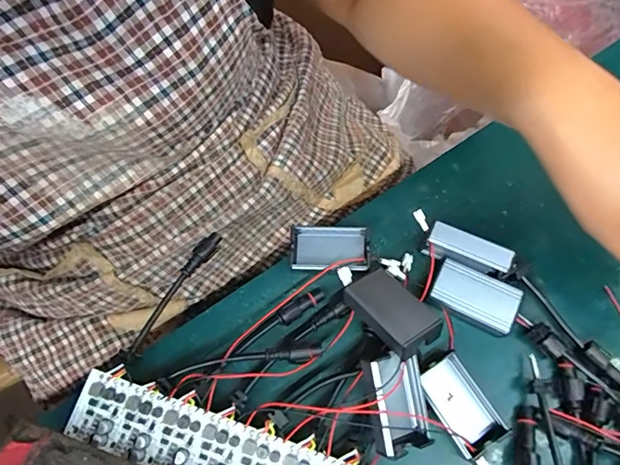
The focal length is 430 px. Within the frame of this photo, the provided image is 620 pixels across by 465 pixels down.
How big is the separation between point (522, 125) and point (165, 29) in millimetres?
188

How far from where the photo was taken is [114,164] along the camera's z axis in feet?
0.87

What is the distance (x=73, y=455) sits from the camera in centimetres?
22.0

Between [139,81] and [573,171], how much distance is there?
221 mm

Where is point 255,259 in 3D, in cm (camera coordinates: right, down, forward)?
(-4.8, 2.4, 37.9)

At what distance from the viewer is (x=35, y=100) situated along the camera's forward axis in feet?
0.67

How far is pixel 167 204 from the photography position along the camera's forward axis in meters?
0.31

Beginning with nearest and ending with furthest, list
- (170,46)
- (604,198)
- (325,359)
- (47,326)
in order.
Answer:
(604,198), (170,46), (325,359), (47,326)

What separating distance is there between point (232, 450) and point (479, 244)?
184 millimetres

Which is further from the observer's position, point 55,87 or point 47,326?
point 47,326

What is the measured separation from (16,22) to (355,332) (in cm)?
23.3

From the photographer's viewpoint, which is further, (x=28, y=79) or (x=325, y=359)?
(x=325, y=359)

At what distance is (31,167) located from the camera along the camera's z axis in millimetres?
240

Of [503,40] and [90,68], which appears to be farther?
[503,40]

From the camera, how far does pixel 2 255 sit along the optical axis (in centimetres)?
32.3

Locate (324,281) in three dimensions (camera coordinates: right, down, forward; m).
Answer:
(0.009, 0.033, 0.283)

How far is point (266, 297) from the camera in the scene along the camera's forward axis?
11.13 inches

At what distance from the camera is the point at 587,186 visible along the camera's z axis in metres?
0.20

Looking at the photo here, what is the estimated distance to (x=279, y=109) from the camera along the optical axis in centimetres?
35.1

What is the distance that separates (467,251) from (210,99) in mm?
180

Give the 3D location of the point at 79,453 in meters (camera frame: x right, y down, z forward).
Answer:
(-0.118, 0.114, 0.221)

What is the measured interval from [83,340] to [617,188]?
1.222 ft

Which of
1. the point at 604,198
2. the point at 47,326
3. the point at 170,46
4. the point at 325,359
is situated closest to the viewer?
the point at 604,198
